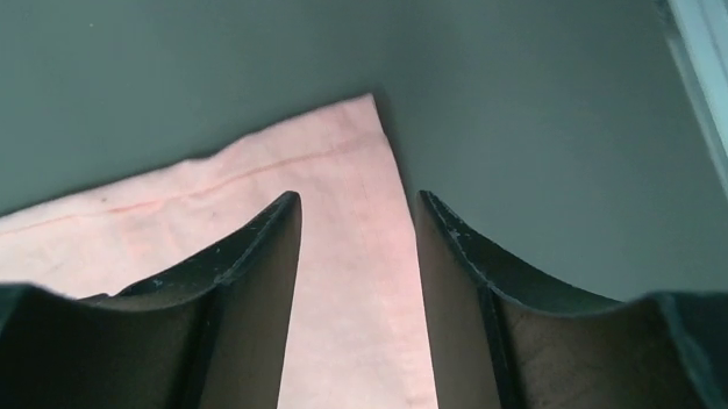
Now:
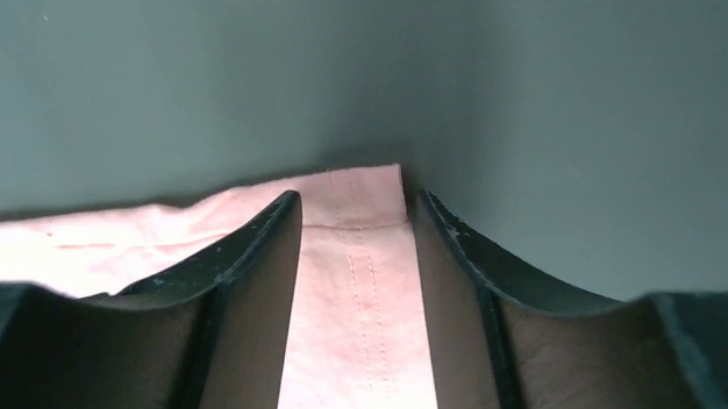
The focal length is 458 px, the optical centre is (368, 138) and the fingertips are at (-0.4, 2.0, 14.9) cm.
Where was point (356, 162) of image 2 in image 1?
[338, 97]
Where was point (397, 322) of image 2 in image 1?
[390, 228]
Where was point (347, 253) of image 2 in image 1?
[341, 175]
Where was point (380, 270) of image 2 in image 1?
[370, 183]
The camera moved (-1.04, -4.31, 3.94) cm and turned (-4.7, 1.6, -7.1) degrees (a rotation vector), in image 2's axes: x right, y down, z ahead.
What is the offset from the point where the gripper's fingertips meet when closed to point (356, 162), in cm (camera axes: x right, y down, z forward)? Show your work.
Match in image 1: (338, 97)
Lens distortion: small
Without the rotation = (338, 97) rotated by (4.7, -1.6, 7.1) degrees = (332, 54)
Shift in y = 54 − 162 = -108 px
Pixels from centre = 54 − 138 = -84 px
Depth = (focal length × move down − pixels from centre × move ahead) / shift = (458 × (-4.31) − (-84) × 3.94) / (-108) = (-1973.98 − (-330.96)) / (-108) = -1643.02 / (-108) = 15.2 cm
Right of the camera = (x − centre x) × depth / focal length = (356 − 368) × 15.2 / 458 = -0.4 cm
Down from the camera = (y − centre y) × depth / focal length = (162 − 138) × 15.2 / 458 = 0.8 cm
Offset = (right, down, depth) − fingertips = (-0.4, 0.8, 15.2) − (-0.4, 2.0, 14.9) = (0.0, -1.2, 0.3) cm
Between the fingers? maybe
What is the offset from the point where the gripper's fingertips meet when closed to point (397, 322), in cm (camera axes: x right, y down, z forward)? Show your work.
Match in image 1: (390, 228)
Lens distortion: small
Without the rotation = (390, 228) rotated by (4.7, -1.6, 7.1) degrees = (368, 191)
Shift in y = 191 − 322 = -131 px
Pixels from centre = 191 − 138 = 53 px
Depth = (focal length × move down − pixels from centre × move ahead) / shift = (458 × (-4.31) − 53 × 3.94) / (-131) = (-1973.98 − 208.82) / (-131) = -2182.8 / (-131) = 16.7 cm
Right of the camera = (x − centre x) × depth / focal length = (397 − 368) × 16.7 / 458 = 1.1 cm
Down from the camera = (y − centre y) × depth / focal length = (322 − 138) × 16.7 / 458 = 6.7 cm
Offset = (right, down, depth) − fingertips = (1.1, 6.7, 16.7) − (-0.4, 2.0, 14.9) = (1.5, 4.7, 1.8) cm
Between the fingers? no
